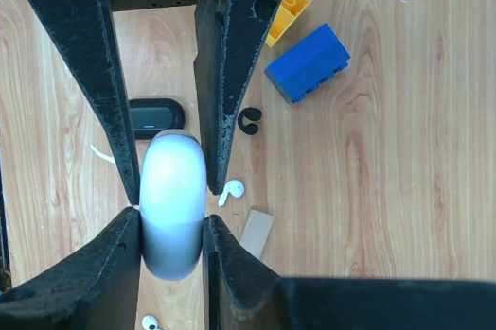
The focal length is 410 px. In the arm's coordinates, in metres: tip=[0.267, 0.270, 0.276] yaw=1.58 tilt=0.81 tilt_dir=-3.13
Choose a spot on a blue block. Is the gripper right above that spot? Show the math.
Blue block: pixel (310, 63)
Where the gripper would land: (171, 219)
Offset right in the image ≈ 0.113 m
Offset up in the image ≈ 0.098 m
Image right, in the arm's axes = (cos(yaw), sin(yaw)) = (cos(1.58), sin(1.58)) = (-0.009, 1.000)
Image up, in the arm's axes = (-sin(yaw), cos(yaw)) = (-1.000, -0.009)
Move = offset right * image right + offset up * image up = 0.113 * (-0.009, 1.000) + 0.098 * (-1.000, -0.009) = (-0.099, 0.112) m
Target = tip + move = (0.267, 0.270) + (-0.099, 0.112) = (0.168, 0.382) m
Distance to move = sqrt((-0.099)^2 + 0.112^2) = 0.149 m
Lined up (within 0.02 m)? 0.149 >= 0.02, so no
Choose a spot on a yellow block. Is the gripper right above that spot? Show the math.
Yellow block: pixel (296, 2)
Where the gripper would land: (171, 219)
Offset right in the image ≈ 0.100 m
Offset up in the image ≈ 0.152 m
Image right, in the arm's axes = (cos(yaw), sin(yaw)) = (cos(1.58), sin(1.58)) = (-0.009, 1.000)
Image up, in the arm's axes = (-sin(yaw), cos(yaw)) = (-1.000, -0.009)
Move = offset right * image right + offset up * image up = 0.100 * (-0.009, 1.000) + 0.152 * (-1.000, -0.009) = (-0.153, 0.099) m
Target = tip + move = (0.267, 0.270) + (-0.153, 0.099) = (0.114, 0.369) m
Distance to move = sqrt((-0.153)^2 + 0.099^2) = 0.182 m
Lined up (within 0.02 m)? 0.182 >= 0.02, so no
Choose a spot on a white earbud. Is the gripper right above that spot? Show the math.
White earbud: pixel (235, 187)
Where the gripper would land: (171, 219)
Offset right in the image ≈ 0.048 m
Offset up in the image ≈ -0.016 m (measured in the arm's xy plane; from this camera angle, the point appears above the landing spot)
Image right, in the arm's axes = (cos(yaw), sin(yaw)) = (cos(1.58), sin(1.58)) = (-0.009, 1.000)
Image up, in the arm's axes = (-sin(yaw), cos(yaw)) = (-1.000, -0.009)
Move = offset right * image right + offset up * image up = 0.048 * (-0.009, 1.000) + (-0.016) * (-1.000, -0.009) = (0.016, 0.048) m
Target = tip + move = (0.267, 0.270) + (0.016, 0.048) = (0.283, 0.318) m
Distance to move = sqrt(0.016^2 + 0.048^2) = 0.051 m
Lined up (within 0.02 m)? 0.051 >= 0.02, so no
